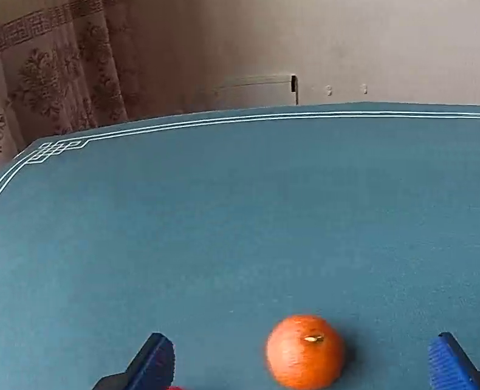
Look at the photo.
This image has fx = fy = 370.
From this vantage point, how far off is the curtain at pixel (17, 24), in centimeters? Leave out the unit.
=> 55.2
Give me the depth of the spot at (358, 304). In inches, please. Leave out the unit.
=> 8.3
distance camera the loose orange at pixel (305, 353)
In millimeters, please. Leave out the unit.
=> 161
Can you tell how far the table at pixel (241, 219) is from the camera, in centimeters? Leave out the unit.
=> 28.8
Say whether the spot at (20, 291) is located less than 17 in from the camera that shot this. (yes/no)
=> yes
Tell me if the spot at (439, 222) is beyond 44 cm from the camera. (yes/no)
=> no
